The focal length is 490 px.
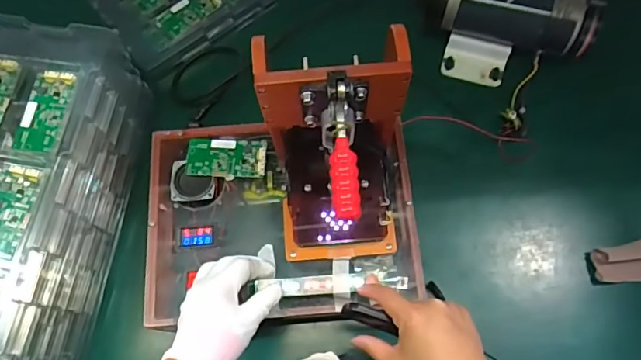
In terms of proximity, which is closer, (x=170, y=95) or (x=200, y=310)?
(x=200, y=310)

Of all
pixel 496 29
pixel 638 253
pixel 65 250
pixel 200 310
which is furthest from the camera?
pixel 496 29

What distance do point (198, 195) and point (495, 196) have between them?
0.381 metres

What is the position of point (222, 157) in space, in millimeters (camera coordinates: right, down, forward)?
(-117, -26, 583)

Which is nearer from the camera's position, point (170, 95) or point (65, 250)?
point (65, 250)

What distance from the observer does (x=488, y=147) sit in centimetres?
65.4

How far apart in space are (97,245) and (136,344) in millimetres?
149

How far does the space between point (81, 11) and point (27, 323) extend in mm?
464

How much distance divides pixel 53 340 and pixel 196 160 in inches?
9.67

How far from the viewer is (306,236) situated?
538 mm

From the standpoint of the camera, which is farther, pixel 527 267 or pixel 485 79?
pixel 485 79

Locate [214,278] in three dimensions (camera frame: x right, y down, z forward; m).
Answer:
(-0.106, 0.098, 0.490)

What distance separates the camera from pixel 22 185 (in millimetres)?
501

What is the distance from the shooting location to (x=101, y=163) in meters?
0.569

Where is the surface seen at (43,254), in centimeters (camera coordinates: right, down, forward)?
(-27.8, 7.4, 49.2)

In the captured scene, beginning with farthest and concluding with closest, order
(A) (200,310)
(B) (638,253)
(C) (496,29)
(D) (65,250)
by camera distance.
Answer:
(C) (496,29)
(B) (638,253)
(D) (65,250)
(A) (200,310)

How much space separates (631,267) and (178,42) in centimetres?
67.1

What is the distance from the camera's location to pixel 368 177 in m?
0.536

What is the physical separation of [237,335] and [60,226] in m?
0.224

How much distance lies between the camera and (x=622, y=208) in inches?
24.01

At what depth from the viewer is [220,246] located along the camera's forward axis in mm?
568

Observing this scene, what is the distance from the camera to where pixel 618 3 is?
686 millimetres

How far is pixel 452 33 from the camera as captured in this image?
0.703 metres
